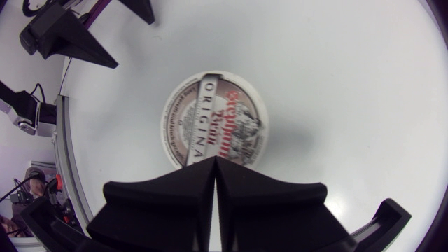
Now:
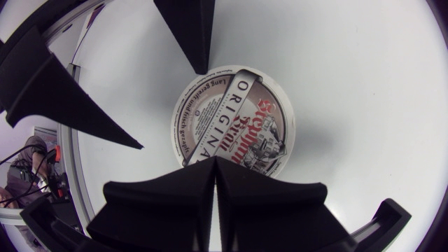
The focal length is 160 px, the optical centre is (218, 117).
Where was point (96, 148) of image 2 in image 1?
[95, 171]
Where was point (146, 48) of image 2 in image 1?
[127, 73]
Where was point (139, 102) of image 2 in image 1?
[127, 122]
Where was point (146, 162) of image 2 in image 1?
[141, 174]
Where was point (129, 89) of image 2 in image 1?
[117, 111]
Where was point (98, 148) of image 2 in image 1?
[96, 170]
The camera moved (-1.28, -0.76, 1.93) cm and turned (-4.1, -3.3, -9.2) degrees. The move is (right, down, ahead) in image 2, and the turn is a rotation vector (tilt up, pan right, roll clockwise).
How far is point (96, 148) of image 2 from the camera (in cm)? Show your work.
Same point in image 1: (95, 171)
Lens distortion: too large to triangulate
Estimated depth: about 19.4 cm
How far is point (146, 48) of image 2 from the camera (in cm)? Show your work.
Same point in image 1: (127, 73)
Lens distortion: too large to triangulate
Estimated depth: about 17.3 cm
